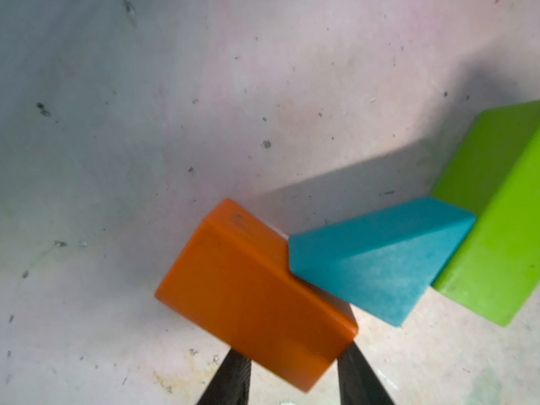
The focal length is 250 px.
[INFO] the light-blue block at column 374, row 258 left or right of hand: Right
[INFO] up-down alignment to the light-blue block at column 374, row 258, tool frame: Up by 38 mm
[INFO] fingertip distance (the glossy orange brick at column 287, row 342): 18 mm
